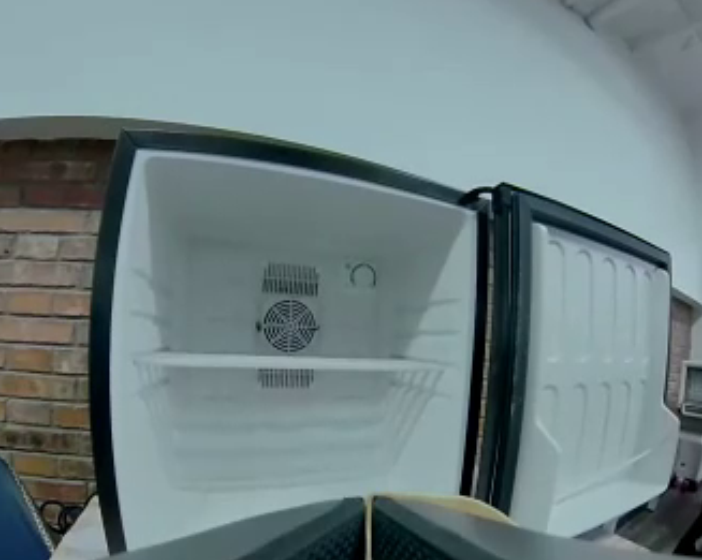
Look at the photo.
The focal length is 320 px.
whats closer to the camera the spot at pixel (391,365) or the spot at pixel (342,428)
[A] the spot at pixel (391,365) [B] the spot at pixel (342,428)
[A] the spot at pixel (391,365)
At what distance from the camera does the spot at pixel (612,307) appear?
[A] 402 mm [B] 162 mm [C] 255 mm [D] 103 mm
[A] 402 mm
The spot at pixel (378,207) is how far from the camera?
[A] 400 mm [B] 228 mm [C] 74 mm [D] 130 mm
[A] 400 mm
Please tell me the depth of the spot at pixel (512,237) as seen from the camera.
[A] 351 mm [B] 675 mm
[A] 351 mm
